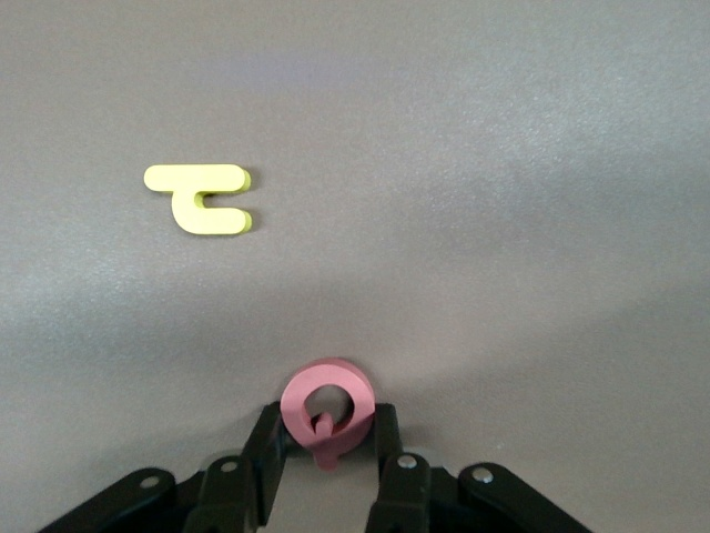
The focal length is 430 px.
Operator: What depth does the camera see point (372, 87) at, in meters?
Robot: 0.151
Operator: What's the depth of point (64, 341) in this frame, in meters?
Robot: 0.157
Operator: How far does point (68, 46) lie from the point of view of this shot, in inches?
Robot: 6.0
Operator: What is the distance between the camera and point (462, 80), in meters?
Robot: 0.151
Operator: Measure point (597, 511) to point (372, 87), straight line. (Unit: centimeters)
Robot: 17.7
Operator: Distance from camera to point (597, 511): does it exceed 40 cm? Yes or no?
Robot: no
